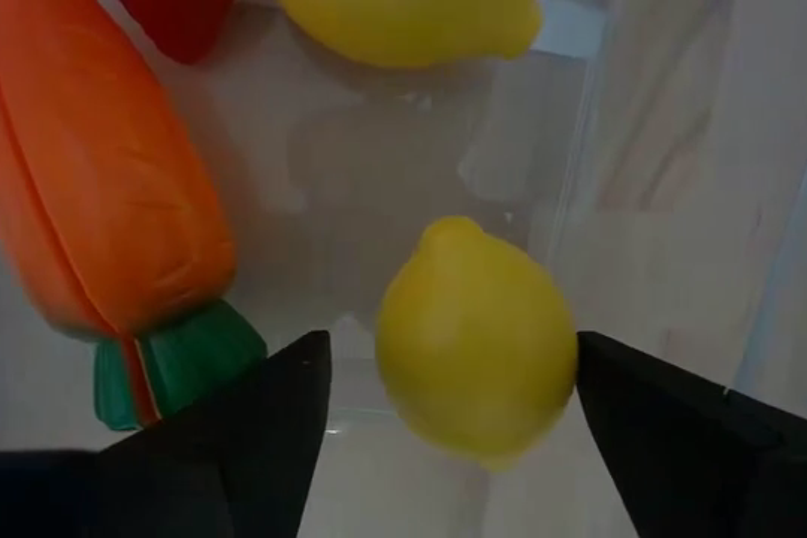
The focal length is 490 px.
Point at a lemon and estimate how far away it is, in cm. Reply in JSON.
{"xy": [475, 341], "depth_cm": 9.5}
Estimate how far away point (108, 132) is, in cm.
8.4
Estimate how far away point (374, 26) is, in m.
0.084
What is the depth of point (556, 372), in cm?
9.9
